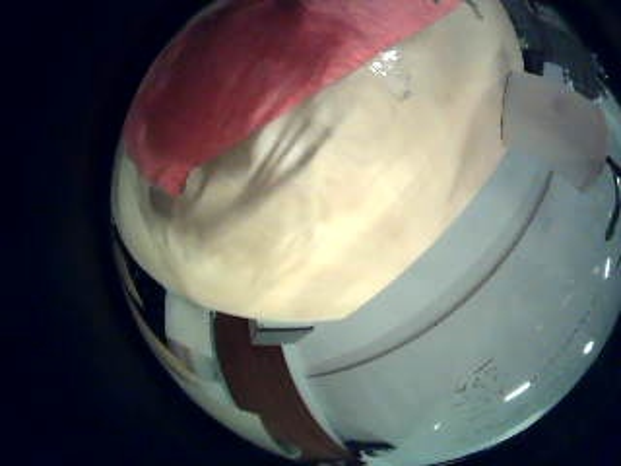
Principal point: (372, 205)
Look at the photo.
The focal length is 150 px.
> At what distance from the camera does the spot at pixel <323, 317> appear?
The spot at pixel <323, 317> sits about 25.1 cm away.
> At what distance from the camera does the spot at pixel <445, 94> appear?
The spot at pixel <445, 94> sits about 10.9 cm away.
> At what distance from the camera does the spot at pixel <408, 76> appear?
The spot at pixel <408, 76> sits about 8.7 cm away.
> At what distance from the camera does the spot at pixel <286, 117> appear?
The spot at pixel <286, 117> sits about 7.0 cm away.
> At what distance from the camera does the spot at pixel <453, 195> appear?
The spot at pixel <453, 195> sits about 21.5 cm away.
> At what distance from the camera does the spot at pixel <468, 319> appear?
The spot at pixel <468, 319> sits about 44.6 cm away.
